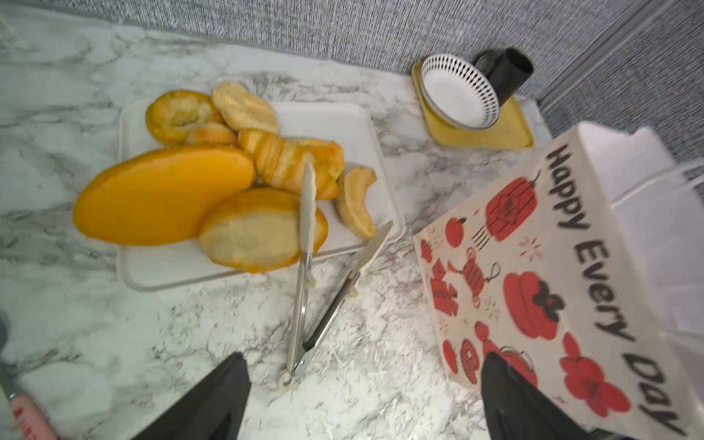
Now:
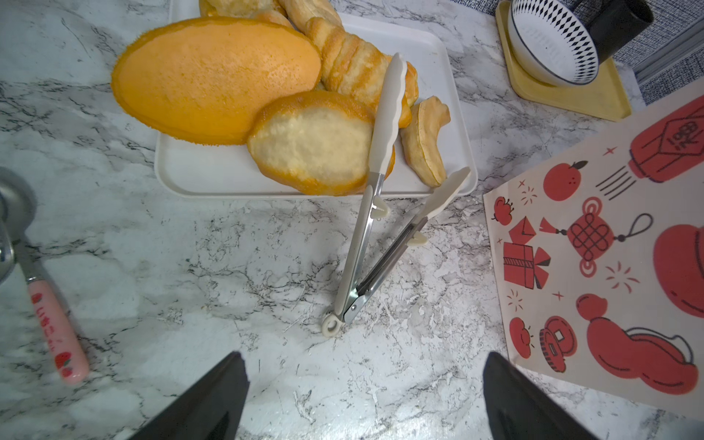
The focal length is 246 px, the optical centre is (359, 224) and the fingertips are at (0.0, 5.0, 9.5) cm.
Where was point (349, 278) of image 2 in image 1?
[295, 339]
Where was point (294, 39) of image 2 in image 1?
[227, 155]
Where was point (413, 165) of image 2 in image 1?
[347, 225]
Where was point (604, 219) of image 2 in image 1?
[478, 265]
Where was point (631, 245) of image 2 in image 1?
[493, 285]
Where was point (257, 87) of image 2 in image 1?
[200, 197]
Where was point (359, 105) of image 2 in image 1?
[287, 197]
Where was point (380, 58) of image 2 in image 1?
[302, 153]
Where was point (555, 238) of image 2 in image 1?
[457, 277]
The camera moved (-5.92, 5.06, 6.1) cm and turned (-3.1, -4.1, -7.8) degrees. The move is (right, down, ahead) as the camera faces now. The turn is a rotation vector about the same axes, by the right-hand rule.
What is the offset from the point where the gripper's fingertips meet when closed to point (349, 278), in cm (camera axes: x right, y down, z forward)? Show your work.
Match in image 1: (295, 339)
Lens distortion: small
Without the rotation = (295, 339) rotated by (3.1, 4.1, 7.8) degrees = (301, 313)
Disparity in x = 301 - 349 = -48 px
Pixels from centre = 301 - 359 = -58 px
Depth = (focal length · move right - pixels from centre · move ahead) / disparity = (246 · (-5.92) - (-58) · 6.1) / (-48) = (-1456.32 - (-353.8)) / (-48) = -1102.52 / (-48) = 23.0 cm
Right of the camera ≈ -1.0 cm
Down from the camera ≈ 4.8 cm
Offset = (right, down, depth) - fingertips = (-1.0, 4.8, 23.0) - (0.0, 5.0, 9.5) = (-1.0, -0.2, 13.5) cm
Is that point where the fingertips would close? no
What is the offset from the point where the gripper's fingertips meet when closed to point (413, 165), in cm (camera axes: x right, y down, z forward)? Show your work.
Match in image 1: (347, 225)
Lens distortion: small
Without the rotation = (347, 225) rotated by (3.1, 4.1, 7.8) degrees = (365, 211)
Disparity in x = 365 - 413 = -48 px
Pixels from centre = 365 - 359 = 6 px
Depth = (focal length · move right - pixels from centre · move ahead) / disparity = (246 · (-5.92) - 6 · 6.1) / (-48) = (-1456.32 - 36.6) / (-48) = -1492.92 / (-48) = 31.1 cm
Right of the camera ≈ 6.8 cm
Down from the camera ≈ -7.0 cm
Offset = (right, down, depth) - fingertips = (6.8, -7.0, 31.1) - (0.0, 5.0, 9.5) = (6.8, -12.0, 21.6) cm
Is that point where the fingertips would close? no
